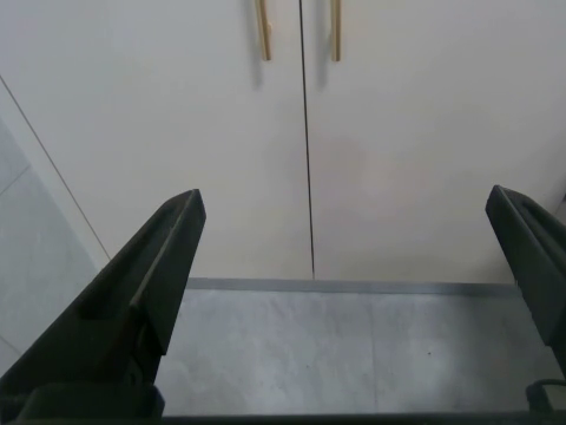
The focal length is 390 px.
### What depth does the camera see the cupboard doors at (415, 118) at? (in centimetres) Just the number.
49.8

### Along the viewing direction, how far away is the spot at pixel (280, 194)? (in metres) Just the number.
0.609

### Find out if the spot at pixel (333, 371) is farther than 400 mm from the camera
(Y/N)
Y

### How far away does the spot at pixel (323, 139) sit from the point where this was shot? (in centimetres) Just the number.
53.6

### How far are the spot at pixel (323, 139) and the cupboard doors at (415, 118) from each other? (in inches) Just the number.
5.0

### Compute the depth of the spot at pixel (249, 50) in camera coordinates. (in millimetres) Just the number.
466

